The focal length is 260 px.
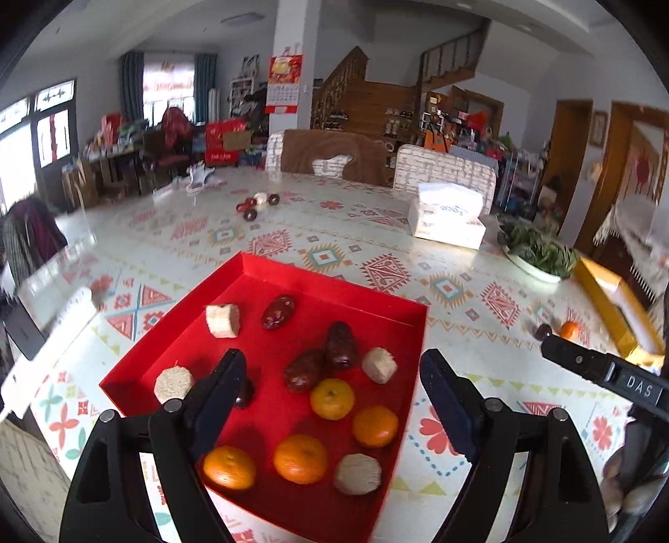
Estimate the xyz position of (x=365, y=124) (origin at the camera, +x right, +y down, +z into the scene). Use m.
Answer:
(0.463, -2.318, 3.259)

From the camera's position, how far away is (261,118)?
91.25 inches

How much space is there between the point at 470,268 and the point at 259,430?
392mm

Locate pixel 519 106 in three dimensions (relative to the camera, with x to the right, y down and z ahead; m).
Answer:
(3.351, -3.167, 2.899)

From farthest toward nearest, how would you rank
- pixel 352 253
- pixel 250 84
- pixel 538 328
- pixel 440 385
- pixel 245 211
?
pixel 250 84 > pixel 245 211 > pixel 352 253 > pixel 538 328 > pixel 440 385

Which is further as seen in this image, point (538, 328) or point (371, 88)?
point (371, 88)

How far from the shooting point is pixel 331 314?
0.282 metres

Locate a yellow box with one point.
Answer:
[615, 305]

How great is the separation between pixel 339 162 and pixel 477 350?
0.830 metres

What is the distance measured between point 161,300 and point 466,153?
299.4cm

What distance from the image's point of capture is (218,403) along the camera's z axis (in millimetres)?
78

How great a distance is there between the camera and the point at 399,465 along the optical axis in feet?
0.517

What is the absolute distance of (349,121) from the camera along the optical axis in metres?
3.310

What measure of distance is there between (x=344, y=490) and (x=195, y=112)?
286.02 inches

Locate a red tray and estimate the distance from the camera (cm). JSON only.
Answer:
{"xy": [379, 295], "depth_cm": 26.9}

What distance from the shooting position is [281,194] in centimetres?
59.2

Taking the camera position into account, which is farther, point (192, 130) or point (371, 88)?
point (371, 88)

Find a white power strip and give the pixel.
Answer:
(46, 355)

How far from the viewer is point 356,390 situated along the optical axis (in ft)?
0.688

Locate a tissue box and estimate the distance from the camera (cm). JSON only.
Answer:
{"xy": [448, 215], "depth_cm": 42.3}

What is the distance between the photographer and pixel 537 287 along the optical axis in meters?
0.369
